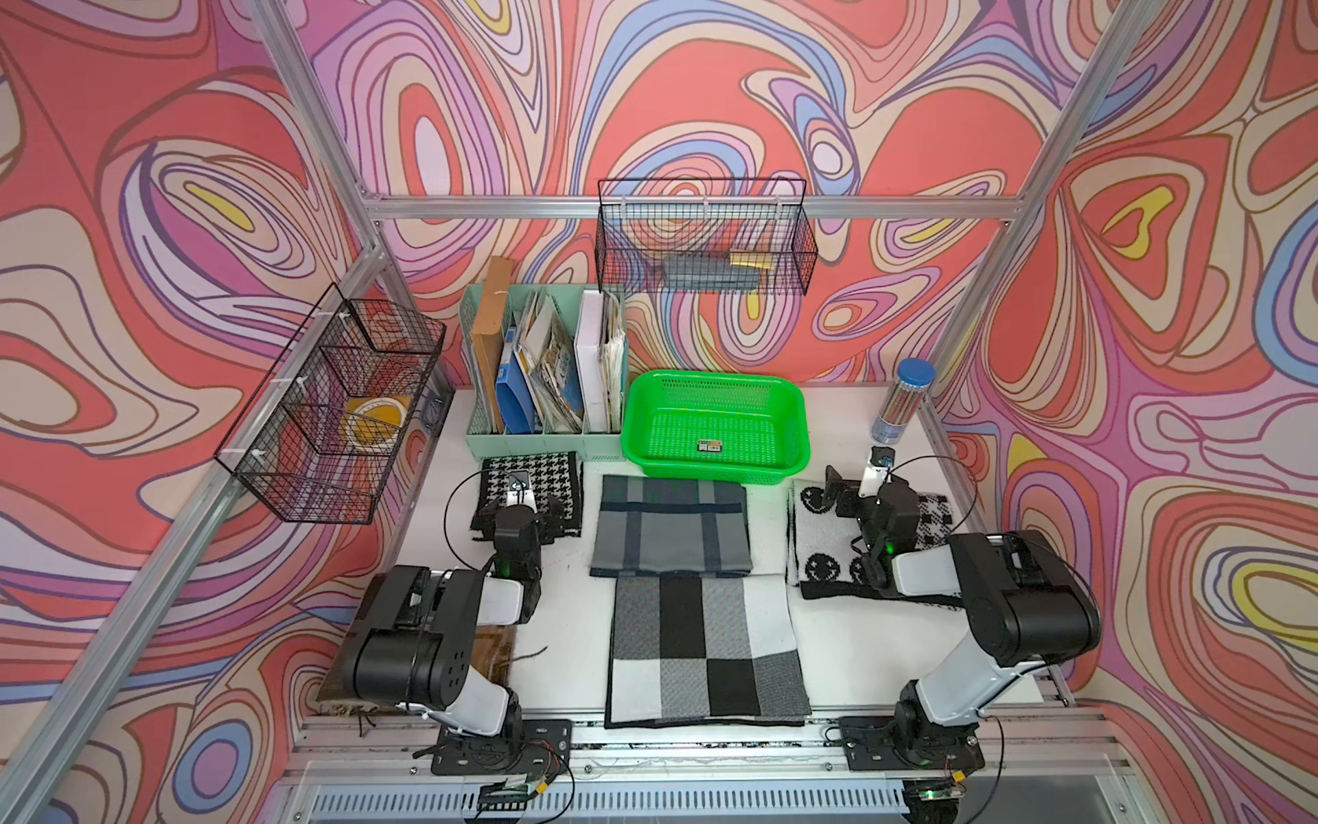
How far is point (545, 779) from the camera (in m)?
0.717
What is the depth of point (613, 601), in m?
0.878
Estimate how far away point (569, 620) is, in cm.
96.7
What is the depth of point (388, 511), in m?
1.017
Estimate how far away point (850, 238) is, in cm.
99.1
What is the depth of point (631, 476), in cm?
103.5
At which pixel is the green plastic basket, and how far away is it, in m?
(686, 428), 1.143 m
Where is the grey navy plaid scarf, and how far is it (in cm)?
(663, 526), 96.6 cm
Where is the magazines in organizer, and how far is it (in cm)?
(549, 356), 98.2 cm
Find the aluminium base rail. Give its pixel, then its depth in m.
(631, 775), 0.731 m
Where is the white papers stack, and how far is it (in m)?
(599, 335), 0.952 m
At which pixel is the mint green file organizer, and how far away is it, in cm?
(544, 368), 95.4 cm
